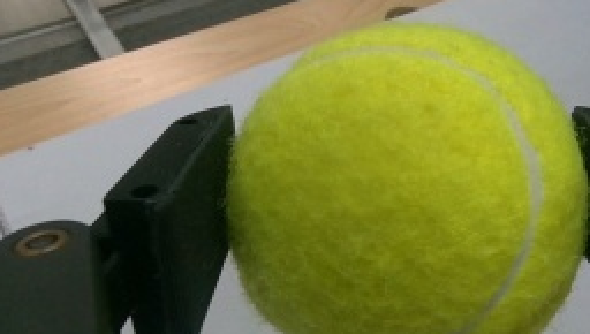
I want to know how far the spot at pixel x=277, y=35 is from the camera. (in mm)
481 mm

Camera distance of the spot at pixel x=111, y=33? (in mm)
1619 mm

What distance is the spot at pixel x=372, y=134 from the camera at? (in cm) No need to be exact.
8 cm

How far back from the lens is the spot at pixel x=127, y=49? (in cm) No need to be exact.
163 cm

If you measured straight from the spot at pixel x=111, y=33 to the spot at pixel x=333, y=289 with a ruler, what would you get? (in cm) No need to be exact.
169 cm

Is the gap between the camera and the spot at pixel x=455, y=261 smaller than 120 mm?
yes

